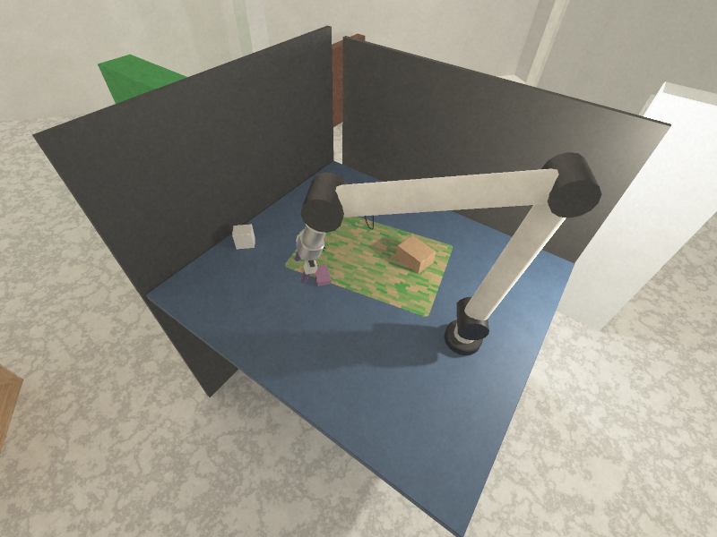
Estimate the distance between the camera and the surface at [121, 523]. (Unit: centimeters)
156 centimetres, roughly.
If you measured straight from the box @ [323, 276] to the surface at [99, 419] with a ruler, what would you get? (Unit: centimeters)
That's roughly 147 centimetres.
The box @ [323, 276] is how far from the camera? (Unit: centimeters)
About 133 centimetres from the camera.
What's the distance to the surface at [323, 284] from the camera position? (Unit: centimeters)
The surface at [323, 284] sits about 132 centimetres away.
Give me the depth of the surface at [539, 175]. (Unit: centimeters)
71 centimetres, roughly.
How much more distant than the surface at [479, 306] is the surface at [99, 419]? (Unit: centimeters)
Around 83 centimetres, I think.
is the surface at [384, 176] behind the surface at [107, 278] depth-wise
no
